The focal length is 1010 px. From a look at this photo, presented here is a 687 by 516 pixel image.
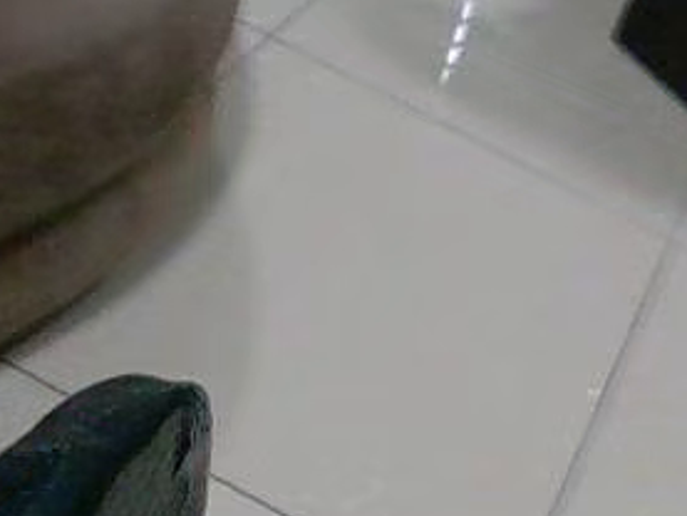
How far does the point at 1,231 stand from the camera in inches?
32.14

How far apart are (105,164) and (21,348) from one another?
0.216 m

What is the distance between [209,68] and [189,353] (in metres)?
0.264

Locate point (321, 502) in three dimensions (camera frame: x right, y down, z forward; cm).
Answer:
(-2.0, 21.8, 89.7)

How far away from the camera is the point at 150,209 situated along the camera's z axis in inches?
37.49

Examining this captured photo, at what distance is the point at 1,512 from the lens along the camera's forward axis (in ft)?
0.235

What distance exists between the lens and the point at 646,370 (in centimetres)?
103.6

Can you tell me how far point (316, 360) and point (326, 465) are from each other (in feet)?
0.368

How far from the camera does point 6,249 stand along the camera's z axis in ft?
2.775

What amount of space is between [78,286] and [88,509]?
889 millimetres

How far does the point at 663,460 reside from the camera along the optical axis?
38.00 inches

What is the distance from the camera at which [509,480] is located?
93.1 cm

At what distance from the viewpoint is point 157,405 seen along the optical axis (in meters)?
0.092

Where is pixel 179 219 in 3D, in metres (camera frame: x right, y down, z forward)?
(-0.167, -0.038, 1.076)

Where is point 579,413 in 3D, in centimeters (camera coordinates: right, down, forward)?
(23.6, 15.6, 98.9)

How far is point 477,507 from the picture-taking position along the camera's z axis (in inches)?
35.83
